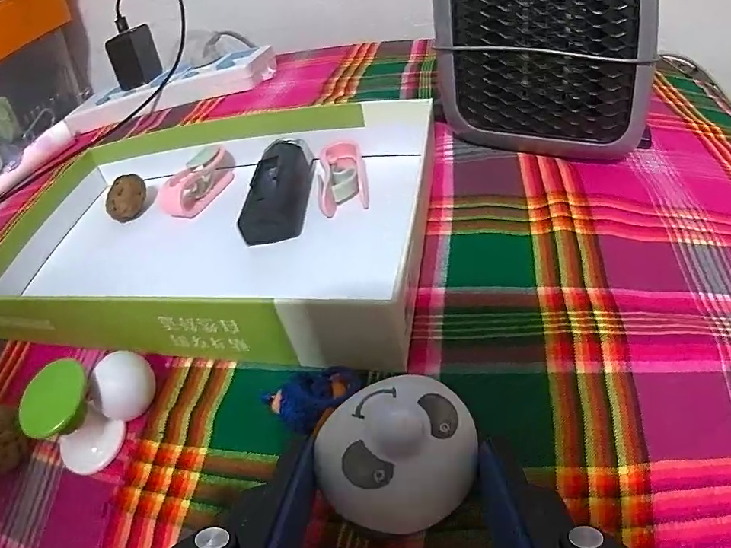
[INFO] the grey panda-faced ball near column 397, row 450 grasp width: 4.2cm.
[INFO] closest between the grey fan heater near column 546, row 11 and the grey panda-faced ball near column 397, row 450: The grey panda-faced ball.
[INFO] the grey fan heater near column 546, row 11 to the grey panda-faced ball near column 397, row 450 straight line: 20.4cm.
